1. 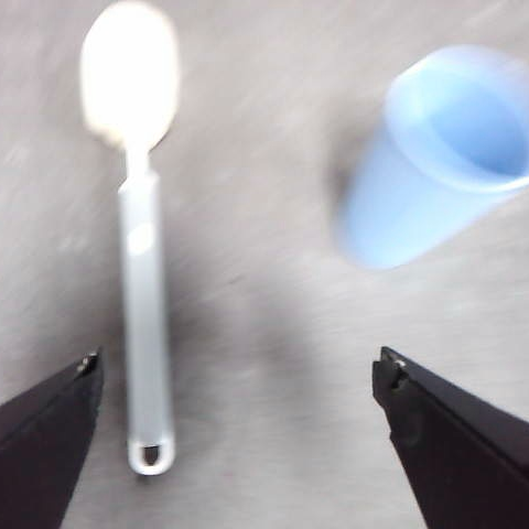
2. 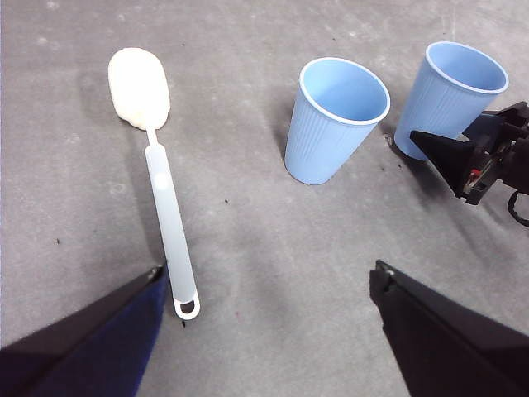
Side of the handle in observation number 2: left.
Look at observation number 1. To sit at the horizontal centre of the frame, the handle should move right.
